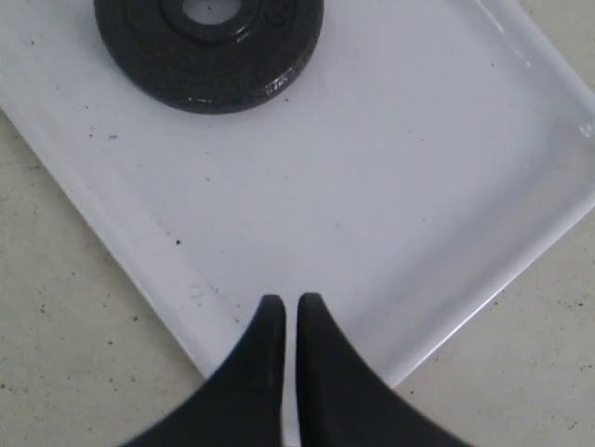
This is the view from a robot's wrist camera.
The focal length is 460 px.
Estimate how far the plate seen at <209, 51> lies from the spot at <410, 309> in the physical scene. Measure in inches.
Answer: roughly 5 inches
Estimate how far from the lens the spot at <379, 310> is. Measure in inches.
Answer: roughly 7 inches
Need depth of the plate seen at <209, 51> from the camera. Measure in inches.
Answer: roughly 7 inches
distance the spot at <370, 14> and the spot at <434, 107>
Measure in inches.
Answer: roughly 2 inches
What's the distance to the spot at <269, 195> from the camera position (inches)?
Answer: roughly 7 inches
how far away is the spot at <370, 14> from the camera in this shot
Measure in inches.
Answer: roughly 8 inches
Depth reading at the spot at <410, 309> (inches)?
Answer: roughly 7 inches
